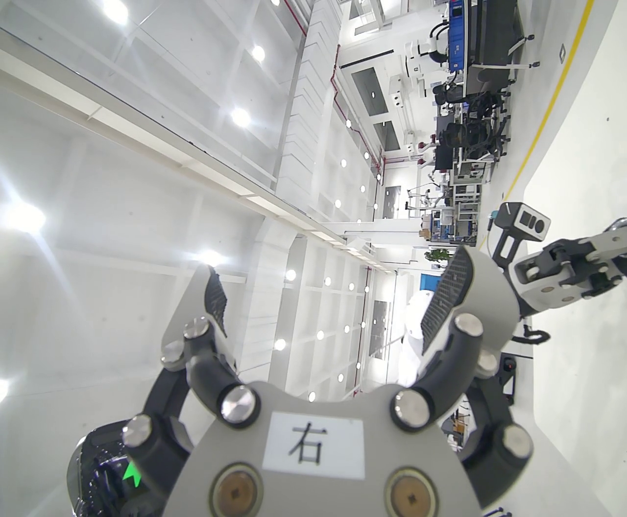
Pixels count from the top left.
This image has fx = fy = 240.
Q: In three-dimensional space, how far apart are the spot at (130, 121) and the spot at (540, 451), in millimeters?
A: Roughly 4634 mm.
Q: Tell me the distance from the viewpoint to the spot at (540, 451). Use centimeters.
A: About 163.7 cm.
